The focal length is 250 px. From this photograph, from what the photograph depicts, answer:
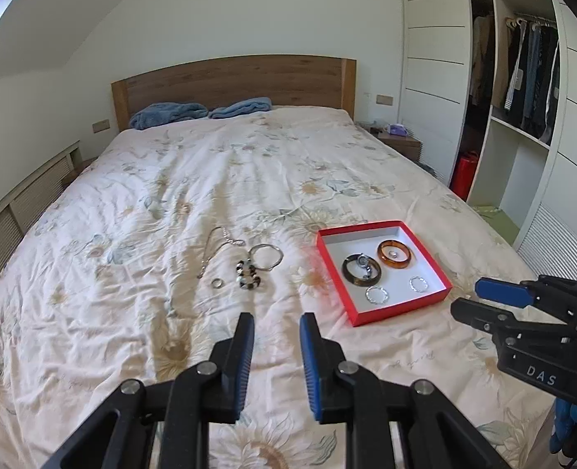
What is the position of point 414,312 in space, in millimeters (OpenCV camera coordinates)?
(217, 129, 381)

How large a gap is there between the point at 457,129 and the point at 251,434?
1.908 metres

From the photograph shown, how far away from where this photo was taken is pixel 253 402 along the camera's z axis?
26.5cm

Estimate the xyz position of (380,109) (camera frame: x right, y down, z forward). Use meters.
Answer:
(0.814, -1.112, 1.948)

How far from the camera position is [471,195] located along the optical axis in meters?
1.433

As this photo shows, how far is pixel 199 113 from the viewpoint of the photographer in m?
1.429

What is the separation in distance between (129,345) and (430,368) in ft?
1.472

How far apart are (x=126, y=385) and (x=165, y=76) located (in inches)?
79.06

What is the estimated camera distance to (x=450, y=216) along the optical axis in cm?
61.1

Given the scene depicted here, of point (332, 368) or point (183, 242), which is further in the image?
point (183, 242)

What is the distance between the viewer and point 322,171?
847mm

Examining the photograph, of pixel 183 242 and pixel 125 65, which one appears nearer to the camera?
pixel 183 242

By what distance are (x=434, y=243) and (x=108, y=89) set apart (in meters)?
2.222

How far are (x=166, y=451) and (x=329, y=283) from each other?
0.422 metres

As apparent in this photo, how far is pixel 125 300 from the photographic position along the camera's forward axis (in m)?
0.374

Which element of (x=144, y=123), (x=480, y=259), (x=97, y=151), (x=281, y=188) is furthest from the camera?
(x=97, y=151)

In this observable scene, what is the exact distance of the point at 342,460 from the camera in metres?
0.199

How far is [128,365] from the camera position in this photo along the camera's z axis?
269mm

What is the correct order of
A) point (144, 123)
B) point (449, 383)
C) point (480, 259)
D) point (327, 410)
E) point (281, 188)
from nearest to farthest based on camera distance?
1. point (327, 410)
2. point (449, 383)
3. point (480, 259)
4. point (281, 188)
5. point (144, 123)

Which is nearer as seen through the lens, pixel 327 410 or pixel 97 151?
pixel 327 410

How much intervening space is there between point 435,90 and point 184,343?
2.090m

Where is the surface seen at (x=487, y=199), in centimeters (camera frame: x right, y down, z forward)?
(150.1, -29.6, 147.7)

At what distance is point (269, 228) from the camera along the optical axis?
0.560 m
